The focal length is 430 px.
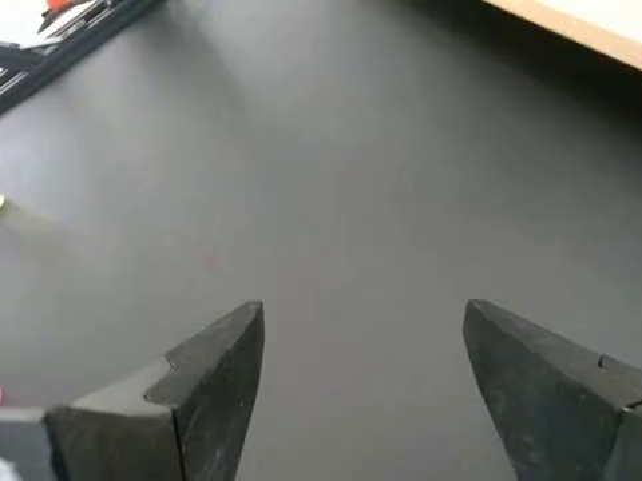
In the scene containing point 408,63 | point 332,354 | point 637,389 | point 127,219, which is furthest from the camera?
point 127,219

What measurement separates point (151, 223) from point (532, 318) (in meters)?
0.238

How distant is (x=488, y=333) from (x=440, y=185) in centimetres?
13.6

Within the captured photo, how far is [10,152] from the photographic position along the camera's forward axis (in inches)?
17.43

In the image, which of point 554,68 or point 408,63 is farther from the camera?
point 408,63

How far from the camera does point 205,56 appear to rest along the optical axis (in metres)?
0.385

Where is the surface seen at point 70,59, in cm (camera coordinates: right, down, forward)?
(-29.1, -21.0, 49.8)

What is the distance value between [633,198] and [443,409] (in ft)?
0.381

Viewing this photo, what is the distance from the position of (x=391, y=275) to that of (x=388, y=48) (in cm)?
17.1

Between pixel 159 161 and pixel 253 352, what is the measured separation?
0.274 meters

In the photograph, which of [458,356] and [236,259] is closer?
[458,356]

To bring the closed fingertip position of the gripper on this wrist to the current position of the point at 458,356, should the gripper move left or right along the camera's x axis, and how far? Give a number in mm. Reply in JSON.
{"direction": "right", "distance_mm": 44}

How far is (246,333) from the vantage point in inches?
3.42

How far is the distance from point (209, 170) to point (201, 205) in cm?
3.0

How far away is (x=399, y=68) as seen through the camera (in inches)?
10.84

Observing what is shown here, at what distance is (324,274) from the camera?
21.7 centimetres

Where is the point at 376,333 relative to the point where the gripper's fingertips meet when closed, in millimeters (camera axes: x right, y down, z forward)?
(14, 22, 81)

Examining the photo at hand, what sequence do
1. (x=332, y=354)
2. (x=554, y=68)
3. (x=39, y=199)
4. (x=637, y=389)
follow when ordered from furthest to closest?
(x=39, y=199)
(x=554, y=68)
(x=332, y=354)
(x=637, y=389)

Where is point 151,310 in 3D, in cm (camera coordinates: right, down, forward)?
(-9.8, 4.1, 25.1)

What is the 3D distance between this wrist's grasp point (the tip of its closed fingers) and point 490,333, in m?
0.031

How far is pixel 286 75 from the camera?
0.320 meters

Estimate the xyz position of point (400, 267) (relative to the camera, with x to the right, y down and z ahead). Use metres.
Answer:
(0.037, 0.013, 0.202)

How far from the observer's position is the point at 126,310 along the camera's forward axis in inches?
10.22

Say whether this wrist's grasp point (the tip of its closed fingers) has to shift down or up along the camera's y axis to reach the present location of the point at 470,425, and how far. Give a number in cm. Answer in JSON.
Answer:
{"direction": "down", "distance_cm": 4.9}

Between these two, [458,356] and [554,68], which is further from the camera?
[554,68]

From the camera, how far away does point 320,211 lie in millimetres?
239

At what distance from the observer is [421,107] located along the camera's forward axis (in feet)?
0.819
